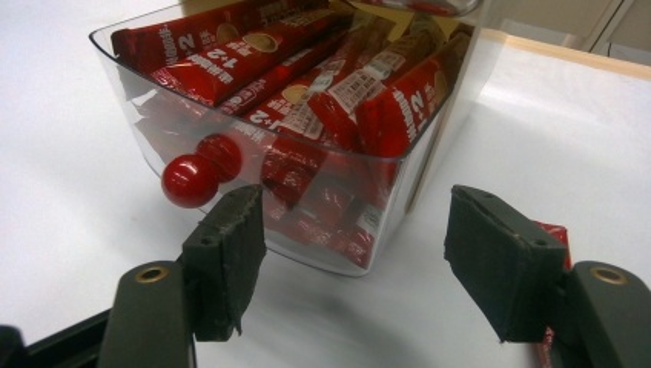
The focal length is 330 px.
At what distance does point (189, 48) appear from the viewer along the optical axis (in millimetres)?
147

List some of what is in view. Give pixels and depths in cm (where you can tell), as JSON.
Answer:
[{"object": "glossy red knob", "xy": [188, 180], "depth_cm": 9.5}, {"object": "white worktop", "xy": [77, 92], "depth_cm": 23.4}, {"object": "clear plastic drawer", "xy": [307, 230]}]

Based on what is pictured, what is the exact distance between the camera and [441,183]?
191 millimetres

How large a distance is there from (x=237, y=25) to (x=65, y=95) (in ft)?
0.515

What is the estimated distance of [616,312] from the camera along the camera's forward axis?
0.175ft

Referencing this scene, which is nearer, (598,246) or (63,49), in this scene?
(598,246)

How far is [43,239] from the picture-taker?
0.153 m

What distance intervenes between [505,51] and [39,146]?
37.8 centimetres

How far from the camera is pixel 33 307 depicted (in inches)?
5.20

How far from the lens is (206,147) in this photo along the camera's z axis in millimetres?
99

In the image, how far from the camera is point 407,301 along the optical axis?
14.1 centimetres

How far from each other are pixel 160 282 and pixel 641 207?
0.243 m

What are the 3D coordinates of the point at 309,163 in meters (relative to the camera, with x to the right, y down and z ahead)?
(-0.004, -0.006, 0.090)

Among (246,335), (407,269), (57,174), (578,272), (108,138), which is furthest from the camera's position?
(108,138)

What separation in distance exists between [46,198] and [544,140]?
0.298 m

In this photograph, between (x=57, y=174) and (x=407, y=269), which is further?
(x=57, y=174)

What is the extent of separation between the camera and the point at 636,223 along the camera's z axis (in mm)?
179

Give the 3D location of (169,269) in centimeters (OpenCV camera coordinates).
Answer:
(-3.0, 1.7, 6.5)
